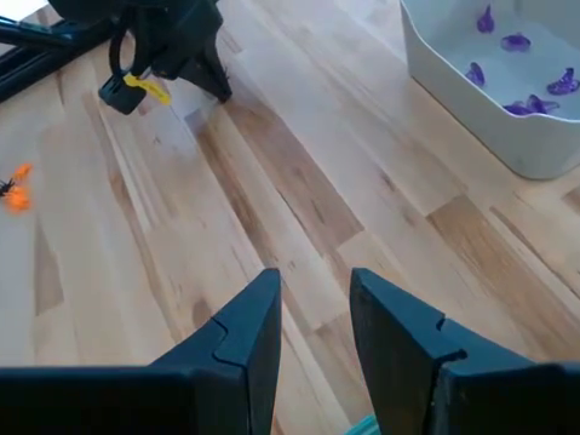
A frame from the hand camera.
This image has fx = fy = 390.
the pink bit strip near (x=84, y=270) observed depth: Not in view.
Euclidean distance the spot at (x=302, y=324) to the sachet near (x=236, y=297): Not in the image.
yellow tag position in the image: (x=147, y=87)
